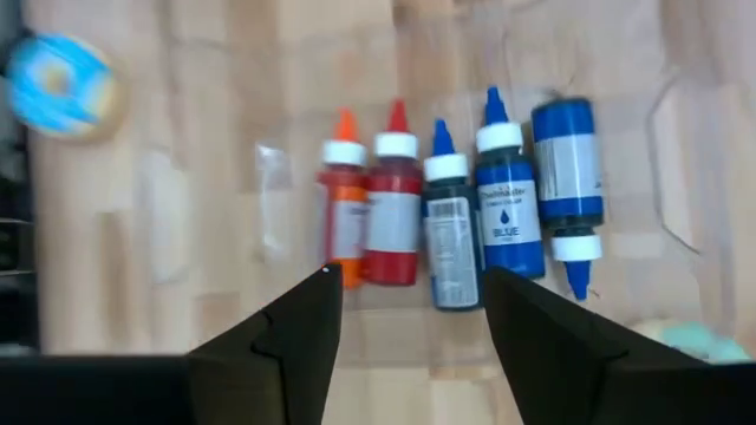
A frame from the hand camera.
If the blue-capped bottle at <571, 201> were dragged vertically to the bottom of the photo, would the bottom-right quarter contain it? Yes.
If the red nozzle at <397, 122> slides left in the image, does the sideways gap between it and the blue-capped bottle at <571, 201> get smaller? No.
